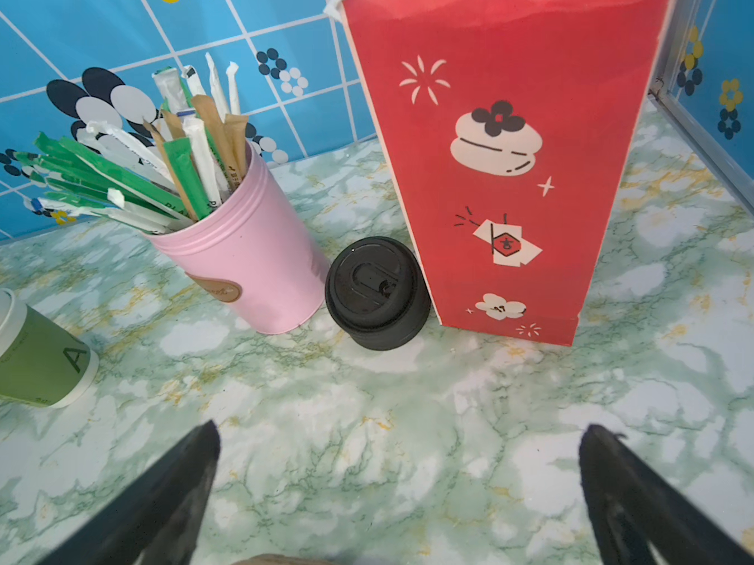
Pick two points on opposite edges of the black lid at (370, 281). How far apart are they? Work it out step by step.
True size ≈ 9.5 cm
Endpoints: (354, 243), (398, 346)
Apparent size = sqrt((398 - 354)^2 + (346 - 243)^2) = 112 px
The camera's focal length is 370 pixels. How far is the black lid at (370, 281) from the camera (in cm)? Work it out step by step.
Depth = focal length * true size / apparent size = 370 * 9.5 / 112 = 31.4 cm
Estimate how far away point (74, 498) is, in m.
0.324
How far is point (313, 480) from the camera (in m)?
0.286
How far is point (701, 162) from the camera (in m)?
0.372
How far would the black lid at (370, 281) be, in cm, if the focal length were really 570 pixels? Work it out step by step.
Depth = focal length * true size / apparent size = 570 * 9.5 / 112 = 48.3 cm
